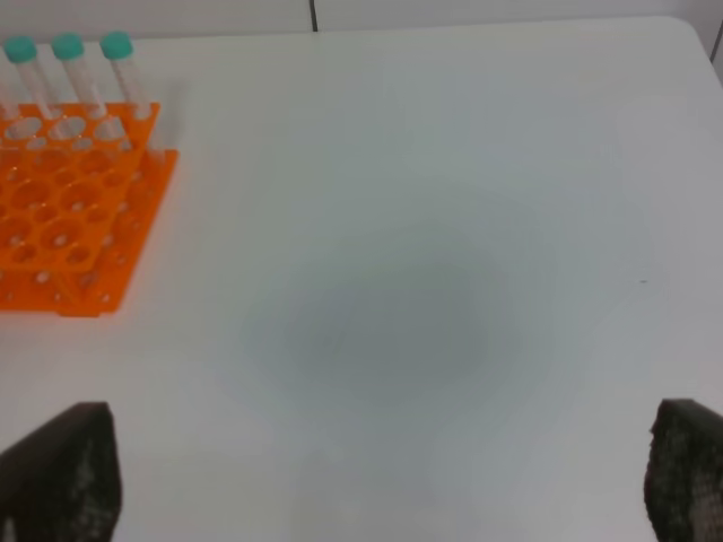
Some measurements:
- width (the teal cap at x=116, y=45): 1.9 cm
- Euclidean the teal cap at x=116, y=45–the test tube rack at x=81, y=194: 10.3 cm
